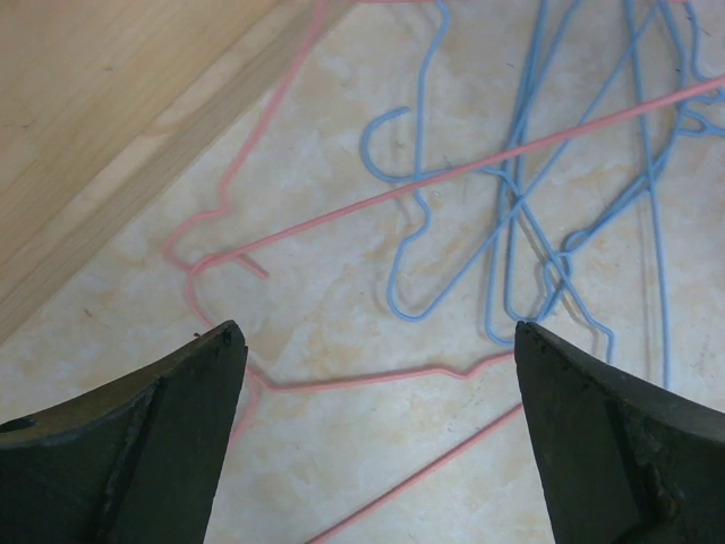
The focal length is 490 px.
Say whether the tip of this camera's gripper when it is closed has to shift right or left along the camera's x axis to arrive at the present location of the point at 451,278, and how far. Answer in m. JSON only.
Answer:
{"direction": "right", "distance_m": 0.062}

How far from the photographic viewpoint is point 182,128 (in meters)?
0.32

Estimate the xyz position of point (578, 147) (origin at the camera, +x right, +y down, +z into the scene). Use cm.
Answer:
(16.6, -9.5, 36.9)

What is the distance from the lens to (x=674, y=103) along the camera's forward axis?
0.37 meters

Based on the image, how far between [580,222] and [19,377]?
43.5 cm

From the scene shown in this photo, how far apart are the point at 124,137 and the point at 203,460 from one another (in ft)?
1.05

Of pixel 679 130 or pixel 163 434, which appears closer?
pixel 163 434

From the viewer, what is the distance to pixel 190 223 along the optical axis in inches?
14.53

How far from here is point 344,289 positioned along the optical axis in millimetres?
367

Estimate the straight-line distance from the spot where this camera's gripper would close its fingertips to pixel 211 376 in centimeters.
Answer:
5.1

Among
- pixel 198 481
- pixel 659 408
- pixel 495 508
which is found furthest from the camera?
pixel 495 508

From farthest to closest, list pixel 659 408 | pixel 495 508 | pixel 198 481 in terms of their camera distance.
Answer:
pixel 495 508
pixel 198 481
pixel 659 408

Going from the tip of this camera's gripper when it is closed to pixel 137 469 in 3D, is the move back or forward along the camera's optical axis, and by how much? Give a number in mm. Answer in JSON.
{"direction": "back", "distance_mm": 64}

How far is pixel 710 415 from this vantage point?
0.08 m

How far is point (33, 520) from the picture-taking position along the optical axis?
0.203 ft

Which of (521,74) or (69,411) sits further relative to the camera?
(521,74)

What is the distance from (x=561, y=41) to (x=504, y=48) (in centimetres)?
4.5

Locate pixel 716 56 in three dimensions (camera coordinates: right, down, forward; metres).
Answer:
(0.278, -0.169, 0.370)

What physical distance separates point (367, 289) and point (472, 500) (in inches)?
6.92

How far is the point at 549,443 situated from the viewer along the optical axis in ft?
0.38

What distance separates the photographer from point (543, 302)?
0.36 m

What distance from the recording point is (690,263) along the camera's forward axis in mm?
365

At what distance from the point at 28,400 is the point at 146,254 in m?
0.14

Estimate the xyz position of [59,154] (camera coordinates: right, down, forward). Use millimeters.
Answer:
(-224, -87, 366)

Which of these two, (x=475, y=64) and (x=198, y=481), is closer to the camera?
(x=198, y=481)

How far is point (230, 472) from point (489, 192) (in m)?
0.28

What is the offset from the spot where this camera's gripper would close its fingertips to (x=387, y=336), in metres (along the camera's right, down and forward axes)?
(0.014, 0.028, 0.216)
